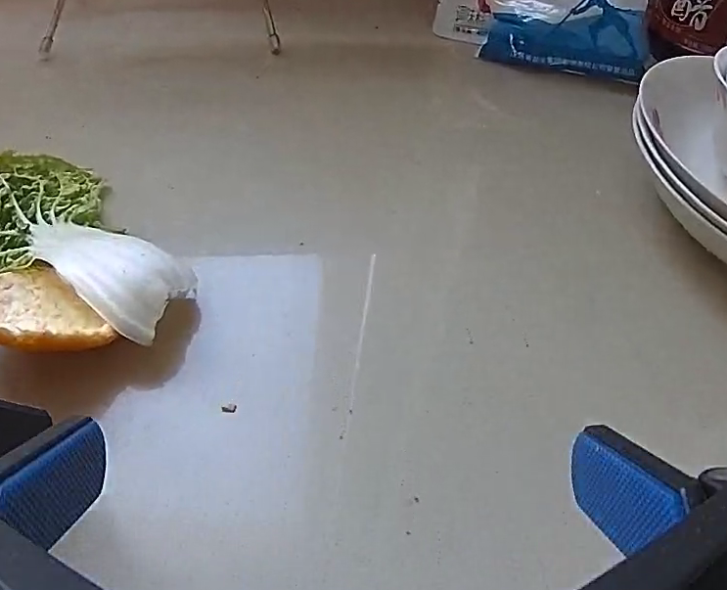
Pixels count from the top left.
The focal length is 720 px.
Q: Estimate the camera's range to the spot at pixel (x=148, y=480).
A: 22.5 centimeters
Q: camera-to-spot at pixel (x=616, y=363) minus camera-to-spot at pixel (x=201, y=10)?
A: -18.0 centimeters
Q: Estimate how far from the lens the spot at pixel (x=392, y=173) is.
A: 34.9 centimeters
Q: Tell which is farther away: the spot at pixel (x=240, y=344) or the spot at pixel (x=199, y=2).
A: the spot at pixel (x=199, y=2)
